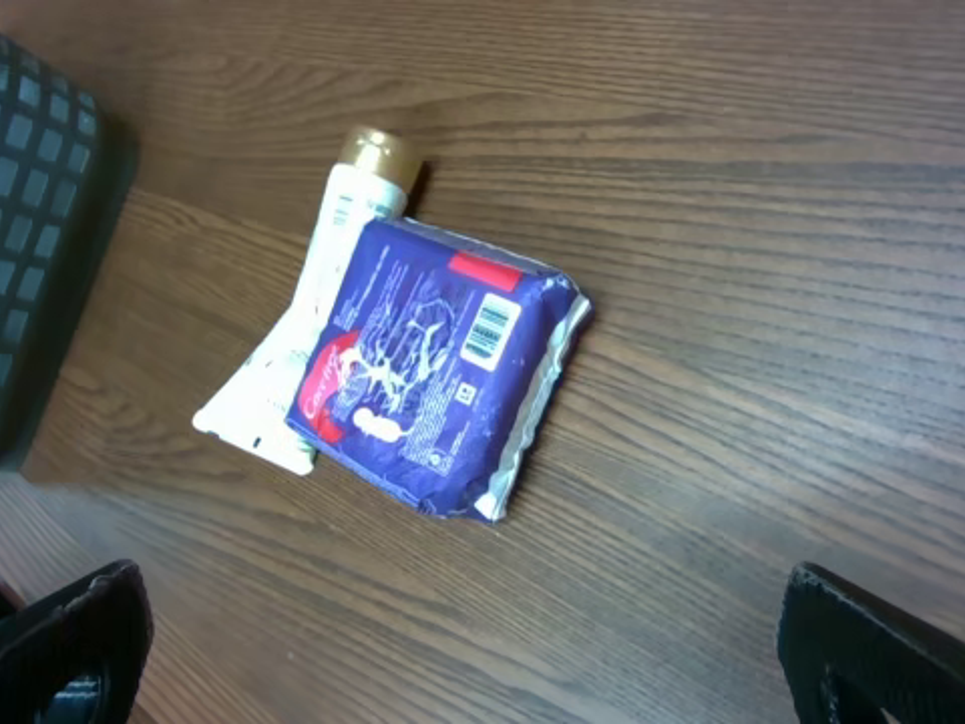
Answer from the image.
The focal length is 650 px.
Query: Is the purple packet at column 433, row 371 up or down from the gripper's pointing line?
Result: down
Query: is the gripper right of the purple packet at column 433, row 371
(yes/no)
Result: yes
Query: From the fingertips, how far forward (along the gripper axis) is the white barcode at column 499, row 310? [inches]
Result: about 8.3 in
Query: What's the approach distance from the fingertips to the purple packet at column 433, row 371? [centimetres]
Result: about 21.0 cm
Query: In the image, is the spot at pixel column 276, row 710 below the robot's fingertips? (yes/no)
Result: yes
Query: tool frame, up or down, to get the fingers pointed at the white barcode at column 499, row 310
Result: down
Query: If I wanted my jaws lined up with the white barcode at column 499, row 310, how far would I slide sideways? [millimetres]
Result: right: 17 mm
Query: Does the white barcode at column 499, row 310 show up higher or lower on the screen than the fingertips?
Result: higher
